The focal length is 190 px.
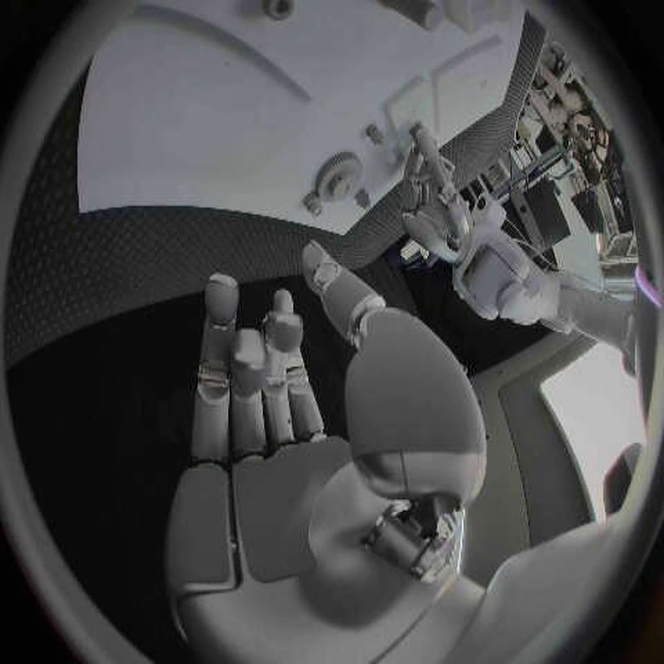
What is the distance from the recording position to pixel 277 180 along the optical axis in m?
0.160

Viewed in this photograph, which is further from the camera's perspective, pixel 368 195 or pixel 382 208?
pixel 382 208

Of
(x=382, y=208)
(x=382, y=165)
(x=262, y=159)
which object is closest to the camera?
(x=262, y=159)

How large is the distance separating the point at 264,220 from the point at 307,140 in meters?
0.097

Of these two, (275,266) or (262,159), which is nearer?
(262,159)

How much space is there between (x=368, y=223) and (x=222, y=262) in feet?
1.032

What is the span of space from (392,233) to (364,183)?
0.345 metres

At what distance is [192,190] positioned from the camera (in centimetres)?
11.1

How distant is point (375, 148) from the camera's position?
7.21 inches

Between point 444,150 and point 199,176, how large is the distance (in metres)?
0.384

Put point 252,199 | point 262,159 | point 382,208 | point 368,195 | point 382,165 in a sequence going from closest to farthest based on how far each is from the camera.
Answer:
point 262,159, point 252,199, point 382,165, point 368,195, point 382,208

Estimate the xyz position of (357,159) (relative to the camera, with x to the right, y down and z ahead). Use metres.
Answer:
(0.035, -0.155, 0.176)

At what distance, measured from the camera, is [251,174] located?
137 millimetres

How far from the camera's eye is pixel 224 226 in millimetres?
173

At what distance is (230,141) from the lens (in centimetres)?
9.9

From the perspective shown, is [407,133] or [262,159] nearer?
[262,159]

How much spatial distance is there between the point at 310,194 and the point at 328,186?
2.4 cm

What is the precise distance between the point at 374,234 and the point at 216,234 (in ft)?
1.344

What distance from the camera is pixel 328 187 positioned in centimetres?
19.2

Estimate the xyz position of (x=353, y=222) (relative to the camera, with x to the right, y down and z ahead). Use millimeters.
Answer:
(52, -172, 340)

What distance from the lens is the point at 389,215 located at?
0.401 meters

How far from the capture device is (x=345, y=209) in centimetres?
28.5

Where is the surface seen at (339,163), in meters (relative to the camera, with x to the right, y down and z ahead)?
(0.013, -0.142, 0.167)
